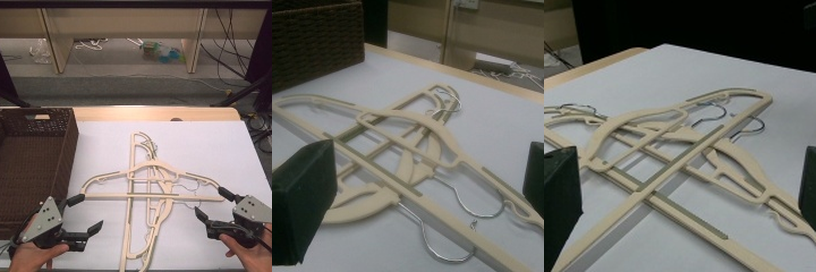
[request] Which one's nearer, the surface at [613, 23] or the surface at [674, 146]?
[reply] the surface at [674, 146]
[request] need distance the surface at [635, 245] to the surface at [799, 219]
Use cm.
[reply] about 13.9 cm
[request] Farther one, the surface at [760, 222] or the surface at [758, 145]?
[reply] the surface at [758, 145]
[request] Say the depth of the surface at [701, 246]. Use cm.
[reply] about 23.1 cm
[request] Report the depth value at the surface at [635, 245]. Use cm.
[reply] about 23.0 cm
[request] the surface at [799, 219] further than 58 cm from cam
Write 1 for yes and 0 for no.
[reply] 0
